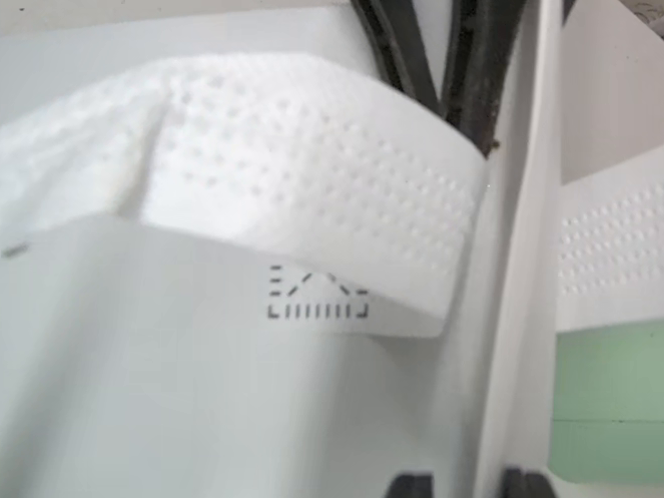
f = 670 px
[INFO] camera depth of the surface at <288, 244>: 3.6 inches.
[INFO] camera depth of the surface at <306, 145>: 3.5 inches.
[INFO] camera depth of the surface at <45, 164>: 3.6 inches.
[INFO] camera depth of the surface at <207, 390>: 5.9 inches.
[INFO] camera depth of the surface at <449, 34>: 4.7 inches.
